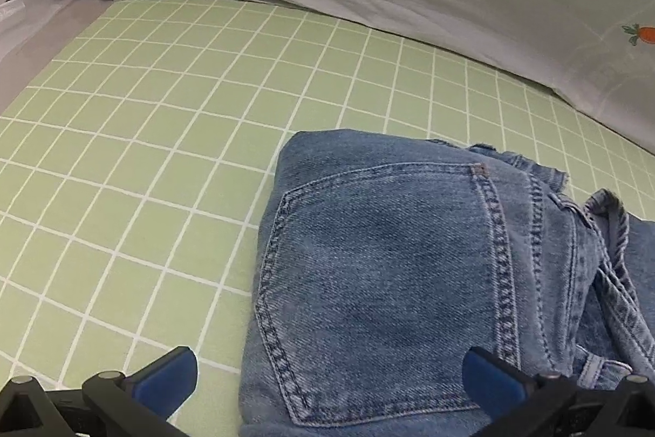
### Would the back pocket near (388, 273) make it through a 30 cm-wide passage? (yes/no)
yes

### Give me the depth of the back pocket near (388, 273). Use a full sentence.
As far as I can tell, the back pocket near (388, 273) is 20.5 cm from the camera.

